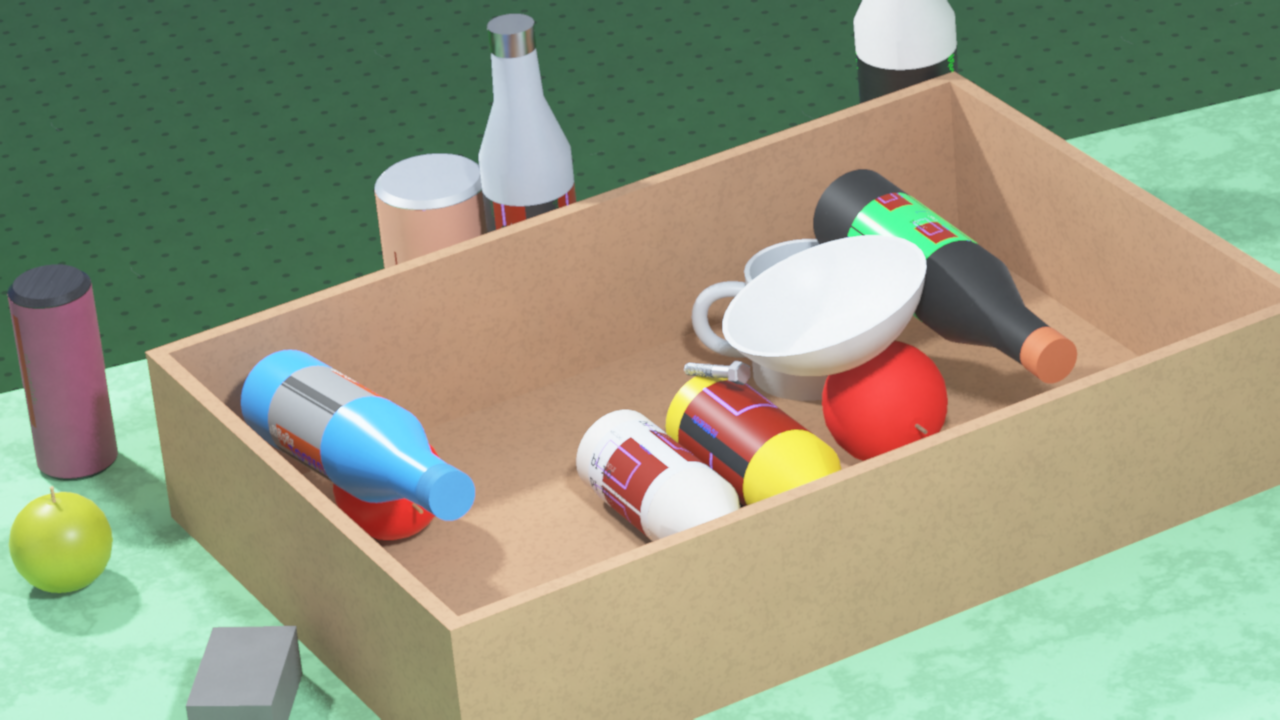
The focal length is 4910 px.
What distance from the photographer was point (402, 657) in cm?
281.2

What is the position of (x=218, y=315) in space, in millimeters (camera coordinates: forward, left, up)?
(5188, 446, 47)

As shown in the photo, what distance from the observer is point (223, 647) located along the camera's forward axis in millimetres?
2897

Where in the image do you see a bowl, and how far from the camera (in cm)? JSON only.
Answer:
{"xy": [828, 305], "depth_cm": 307.0}

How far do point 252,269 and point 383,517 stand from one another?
2.285 meters

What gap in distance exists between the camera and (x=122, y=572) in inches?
119.90

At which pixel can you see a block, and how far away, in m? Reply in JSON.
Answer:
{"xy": [247, 674], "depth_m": 2.870}

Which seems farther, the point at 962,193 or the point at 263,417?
the point at 962,193

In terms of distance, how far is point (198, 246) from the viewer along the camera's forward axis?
5.328 m

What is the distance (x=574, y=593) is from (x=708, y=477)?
8.99 inches

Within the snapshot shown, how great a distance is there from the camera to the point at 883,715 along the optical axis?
2.836 m

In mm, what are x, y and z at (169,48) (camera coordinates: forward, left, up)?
(5769, 553, 366)

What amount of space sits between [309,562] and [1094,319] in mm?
594

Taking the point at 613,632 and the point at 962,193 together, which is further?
the point at 962,193

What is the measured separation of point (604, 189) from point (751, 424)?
2371mm

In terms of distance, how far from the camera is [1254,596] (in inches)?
114.62

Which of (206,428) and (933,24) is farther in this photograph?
(933,24)

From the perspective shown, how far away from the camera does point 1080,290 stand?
3.204 m

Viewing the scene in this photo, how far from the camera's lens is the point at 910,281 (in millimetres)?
3032
